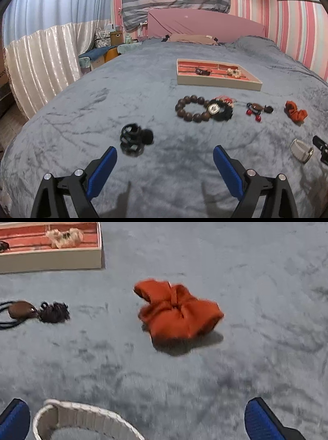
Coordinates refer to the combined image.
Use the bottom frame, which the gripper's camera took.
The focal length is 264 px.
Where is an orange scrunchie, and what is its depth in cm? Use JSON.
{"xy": [176, 313], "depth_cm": 24.5}
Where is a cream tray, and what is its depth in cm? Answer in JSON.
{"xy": [6, 266], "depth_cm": 37.1}
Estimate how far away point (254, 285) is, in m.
0.380
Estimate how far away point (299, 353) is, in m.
0.259
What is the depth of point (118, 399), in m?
0.205
